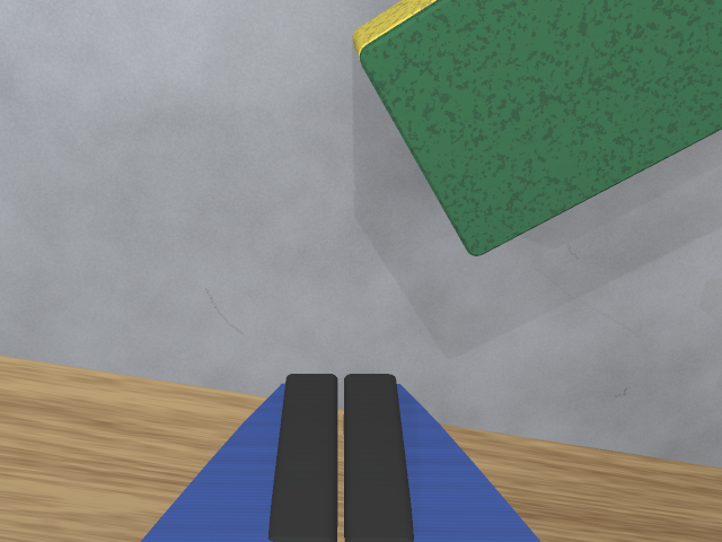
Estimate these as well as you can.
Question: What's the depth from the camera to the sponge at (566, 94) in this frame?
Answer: 18.6 centimeters

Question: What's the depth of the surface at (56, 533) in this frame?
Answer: 30.7 centimeters

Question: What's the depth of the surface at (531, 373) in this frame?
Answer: 28.1 centimeters

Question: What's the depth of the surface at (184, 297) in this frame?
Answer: 25.1 centimeters

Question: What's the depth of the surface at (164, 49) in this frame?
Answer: 20.8 centimeters

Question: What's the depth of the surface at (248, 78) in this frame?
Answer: 21.4 centimeters

